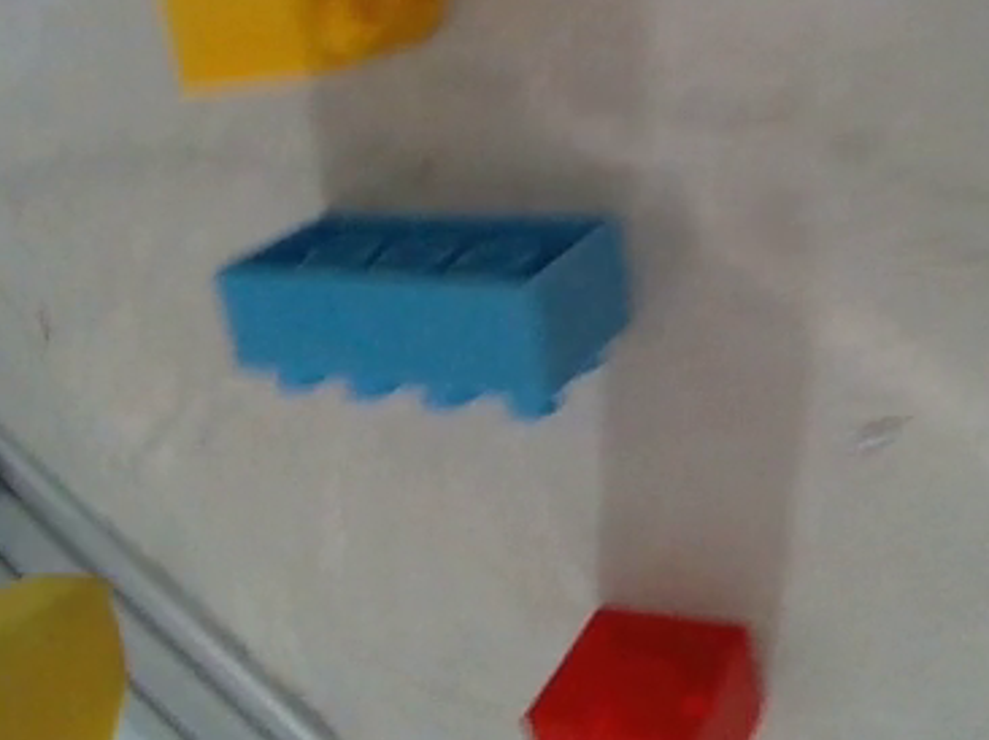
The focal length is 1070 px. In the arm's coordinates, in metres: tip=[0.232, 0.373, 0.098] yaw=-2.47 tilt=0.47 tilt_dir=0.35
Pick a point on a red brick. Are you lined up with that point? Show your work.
Red brick: pixel (641, 722)
Where the gripper would land: (810, 291)
Offset right in the picture ≈ -0.019 m
Offset up in the picture ≈ -0.072 m
Picture right, in the arm's axes = (cos(yaw), sin(yaw)) = (cos(-2.47), sin(-2.47)) = (-0.783, -0.622)
Picture up, in the arm's axes = (-sin(yaw), cos(yaw)) = (0.622, -0.783)
Move = offset right × picture right + offset up × picture up = -0.019 × (-0.783, -0.622) + (-0.072) × (0.622, -0.783) = (-0.030, 0.068) m
Goal = tip + move = (0.232, 0.373) + (-0.030, 0.068) = (0.202, 0.441) m
Distance to move = √((-0.030)² + 0.068²) = 0.074 m
Lined up (within 0.02 m)? 0.074 ≥ 0.02, so no
